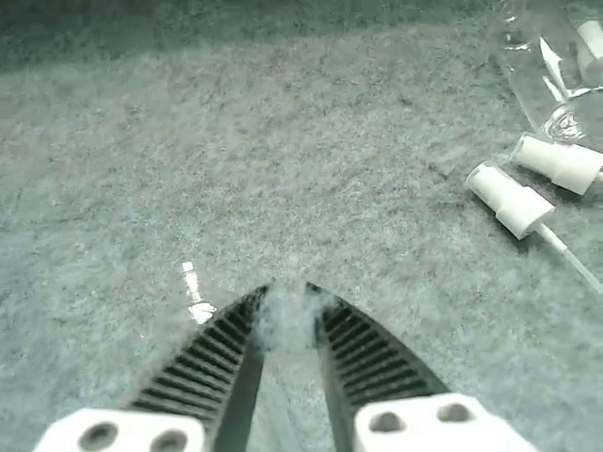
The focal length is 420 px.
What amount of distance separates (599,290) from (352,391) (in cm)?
18.4

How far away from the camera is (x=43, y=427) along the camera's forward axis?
0.205 meters

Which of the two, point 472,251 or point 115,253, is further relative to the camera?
point 115,253

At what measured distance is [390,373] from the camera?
0.084 metres

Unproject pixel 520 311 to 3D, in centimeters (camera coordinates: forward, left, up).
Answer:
(20.6, -10.6, -4.1)

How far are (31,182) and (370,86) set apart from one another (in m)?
0.229

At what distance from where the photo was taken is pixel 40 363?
0.719 ft

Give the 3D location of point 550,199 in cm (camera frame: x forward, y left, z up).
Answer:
(23.1, -13.5, 1.4)

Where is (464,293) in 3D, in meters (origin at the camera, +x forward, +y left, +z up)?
(0.213, -0.081, -0.034)

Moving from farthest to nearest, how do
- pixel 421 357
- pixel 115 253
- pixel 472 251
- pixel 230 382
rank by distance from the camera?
pixel 115 253 > pixel 472 251 > pixel 421 357 > pixel 230 382

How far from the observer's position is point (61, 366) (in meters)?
0.217

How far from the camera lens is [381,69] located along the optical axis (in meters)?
0.287

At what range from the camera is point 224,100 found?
0.289 meters

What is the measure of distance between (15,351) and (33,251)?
0.191ft

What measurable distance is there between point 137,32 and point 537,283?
32.5cm

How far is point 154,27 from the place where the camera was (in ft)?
1.088

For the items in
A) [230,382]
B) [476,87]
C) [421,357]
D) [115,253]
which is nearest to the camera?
[230,382]

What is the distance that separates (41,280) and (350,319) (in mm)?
211

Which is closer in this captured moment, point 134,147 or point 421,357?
point 421,357

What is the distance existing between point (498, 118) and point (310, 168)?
11.8 centimetres

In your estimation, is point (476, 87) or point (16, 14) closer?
point (476, 87)

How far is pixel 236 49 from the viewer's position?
311 mm

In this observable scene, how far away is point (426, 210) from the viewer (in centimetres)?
23.5
